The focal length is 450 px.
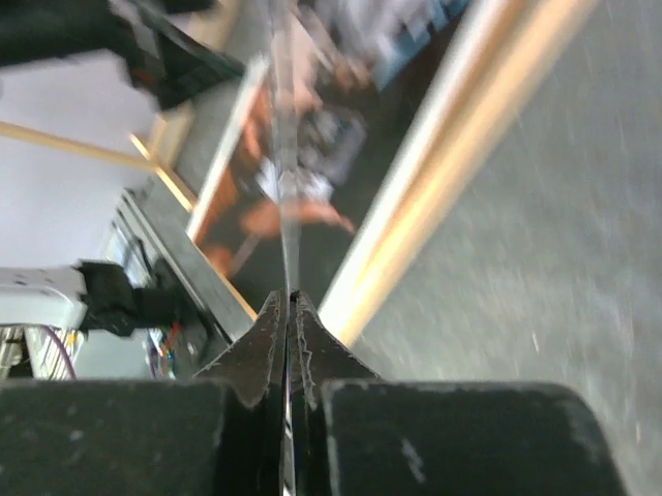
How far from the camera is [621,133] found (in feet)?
1.003

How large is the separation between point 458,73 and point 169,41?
0.770ft

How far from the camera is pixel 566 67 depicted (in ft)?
1.092

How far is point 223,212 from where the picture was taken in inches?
23.09

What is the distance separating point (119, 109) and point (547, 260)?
70.3 centimetres

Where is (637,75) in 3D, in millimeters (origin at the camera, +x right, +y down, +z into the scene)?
(197, -111, 304)

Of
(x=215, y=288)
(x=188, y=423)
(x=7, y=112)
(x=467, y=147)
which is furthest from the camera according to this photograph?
(x=7, y=112)

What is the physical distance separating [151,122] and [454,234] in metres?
0.632

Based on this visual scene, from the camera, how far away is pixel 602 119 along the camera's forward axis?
314 millimetres

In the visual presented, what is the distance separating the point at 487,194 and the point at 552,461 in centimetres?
34.9

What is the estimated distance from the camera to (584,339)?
303 millimetres

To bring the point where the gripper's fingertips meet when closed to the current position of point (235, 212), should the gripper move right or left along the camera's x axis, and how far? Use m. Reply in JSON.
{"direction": "left", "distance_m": 0.110}

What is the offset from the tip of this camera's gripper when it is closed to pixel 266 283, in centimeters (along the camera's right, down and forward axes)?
(-6.2, 2.4, 37.1)

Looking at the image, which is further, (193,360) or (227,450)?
(193,360)

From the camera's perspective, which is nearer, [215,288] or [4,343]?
[215,288]

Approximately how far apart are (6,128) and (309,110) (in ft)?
1.306

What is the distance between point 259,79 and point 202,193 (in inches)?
7.11

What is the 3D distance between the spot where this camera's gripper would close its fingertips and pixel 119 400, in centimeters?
11.7

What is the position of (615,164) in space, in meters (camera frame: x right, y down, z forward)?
(0.184, -0.054, 0.305)

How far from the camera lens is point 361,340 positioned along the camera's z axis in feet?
1.373

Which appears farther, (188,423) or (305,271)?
(305,271)

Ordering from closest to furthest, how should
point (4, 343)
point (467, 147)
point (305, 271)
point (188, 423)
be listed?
point (188, 423) < point (467, 147) < point (305, 271) < point (4, 343)

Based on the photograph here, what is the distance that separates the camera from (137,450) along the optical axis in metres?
0.030

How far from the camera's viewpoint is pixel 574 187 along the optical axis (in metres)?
0.319

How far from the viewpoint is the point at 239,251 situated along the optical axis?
555 millimetres

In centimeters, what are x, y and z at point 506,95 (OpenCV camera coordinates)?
(13.5, -11.8, 35.7)

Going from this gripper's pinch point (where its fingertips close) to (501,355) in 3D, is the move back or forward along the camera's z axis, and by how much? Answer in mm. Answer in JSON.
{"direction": "forward", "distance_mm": 187}
